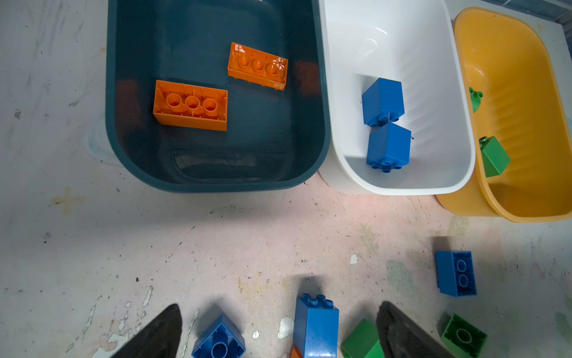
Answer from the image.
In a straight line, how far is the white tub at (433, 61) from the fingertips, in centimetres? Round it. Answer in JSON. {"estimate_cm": 31}
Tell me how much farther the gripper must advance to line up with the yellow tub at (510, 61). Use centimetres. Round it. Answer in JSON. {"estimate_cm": 27}
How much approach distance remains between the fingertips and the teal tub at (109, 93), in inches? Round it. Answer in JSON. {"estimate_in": 3}
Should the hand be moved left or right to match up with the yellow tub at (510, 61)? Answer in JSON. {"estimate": "right"}
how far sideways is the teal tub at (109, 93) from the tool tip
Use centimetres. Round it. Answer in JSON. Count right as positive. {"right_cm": -11}
